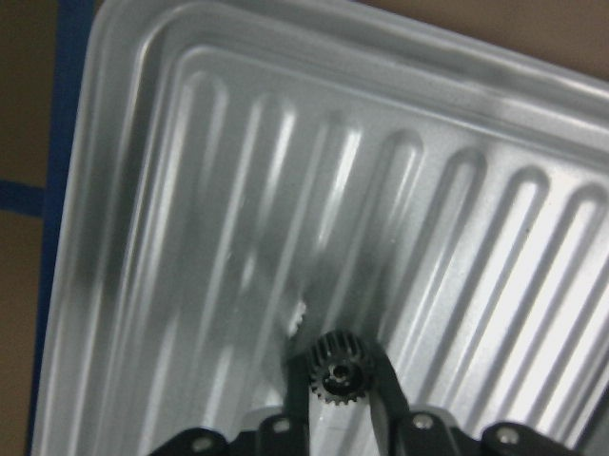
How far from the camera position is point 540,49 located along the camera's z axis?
12.6cm

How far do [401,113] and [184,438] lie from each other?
0.342ft

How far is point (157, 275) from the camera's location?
0.466 feet

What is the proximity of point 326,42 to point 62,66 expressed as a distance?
0.077 m

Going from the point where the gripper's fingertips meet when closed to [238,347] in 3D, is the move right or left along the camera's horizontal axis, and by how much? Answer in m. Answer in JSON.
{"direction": "left", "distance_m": 0.035}

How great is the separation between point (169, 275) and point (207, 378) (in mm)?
40

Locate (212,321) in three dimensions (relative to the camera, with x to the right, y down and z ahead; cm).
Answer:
(-3.2, 3.2, 14.6)

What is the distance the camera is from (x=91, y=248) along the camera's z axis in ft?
0.448

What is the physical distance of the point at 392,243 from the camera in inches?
5.48

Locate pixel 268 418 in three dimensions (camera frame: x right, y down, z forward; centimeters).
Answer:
(-1.1, 5.1, 11.6)

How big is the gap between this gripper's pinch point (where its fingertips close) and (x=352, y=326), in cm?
2.9

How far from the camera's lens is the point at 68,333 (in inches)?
5.64

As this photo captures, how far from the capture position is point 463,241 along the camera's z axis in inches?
5.47

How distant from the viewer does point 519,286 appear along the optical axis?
0.143 meters

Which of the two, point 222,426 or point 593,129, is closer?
point 593,129

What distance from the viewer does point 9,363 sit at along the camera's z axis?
15.3 cm

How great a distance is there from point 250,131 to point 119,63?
0.039m

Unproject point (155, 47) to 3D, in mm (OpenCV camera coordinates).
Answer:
(-43, -50, 123)

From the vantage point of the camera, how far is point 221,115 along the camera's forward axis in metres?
0.129

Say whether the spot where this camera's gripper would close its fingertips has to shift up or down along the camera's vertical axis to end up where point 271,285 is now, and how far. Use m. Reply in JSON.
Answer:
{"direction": "up", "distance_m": 0.040}

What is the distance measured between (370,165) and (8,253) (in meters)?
0.120

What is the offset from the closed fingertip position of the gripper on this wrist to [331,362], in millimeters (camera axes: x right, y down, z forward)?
(-4, -16, -19)

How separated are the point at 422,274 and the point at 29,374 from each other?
14.1 centimetres

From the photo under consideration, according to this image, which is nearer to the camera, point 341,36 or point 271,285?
point 341,36
